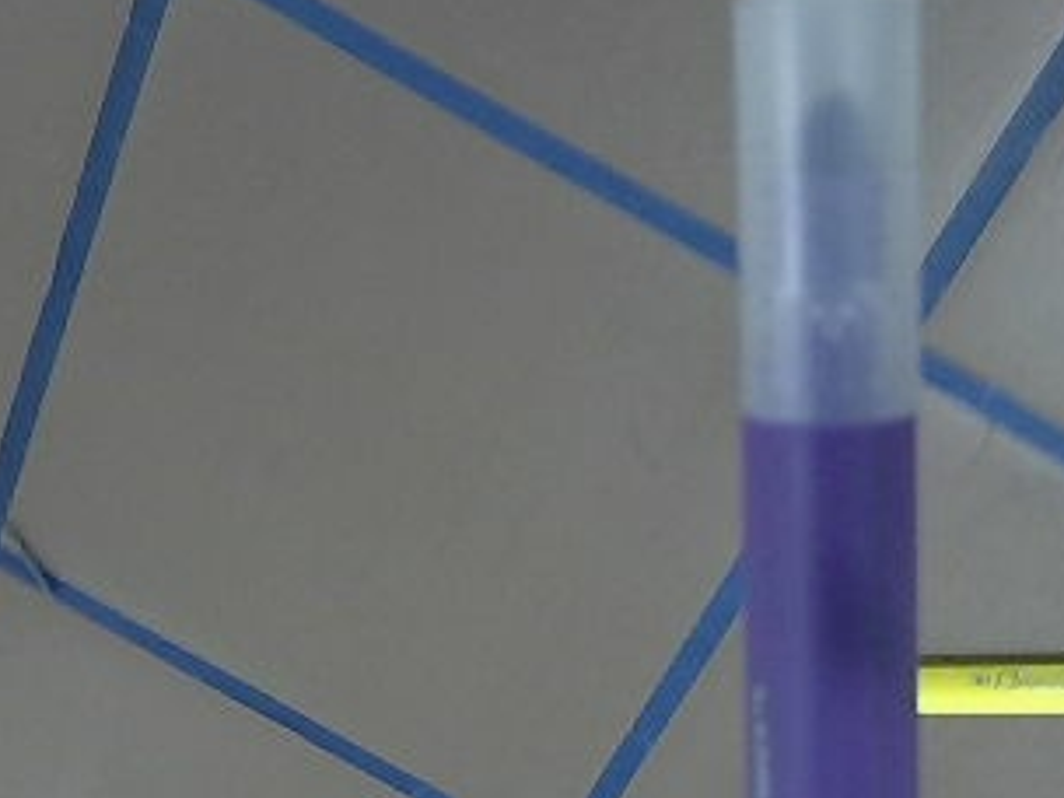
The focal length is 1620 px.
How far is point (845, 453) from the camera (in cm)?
13.6
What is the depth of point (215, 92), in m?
0.488
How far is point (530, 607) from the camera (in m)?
0.547
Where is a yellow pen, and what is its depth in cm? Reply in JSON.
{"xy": [995, 684], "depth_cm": 51.0}
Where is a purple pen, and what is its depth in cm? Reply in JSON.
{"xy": [824, 47], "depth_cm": 13.3}
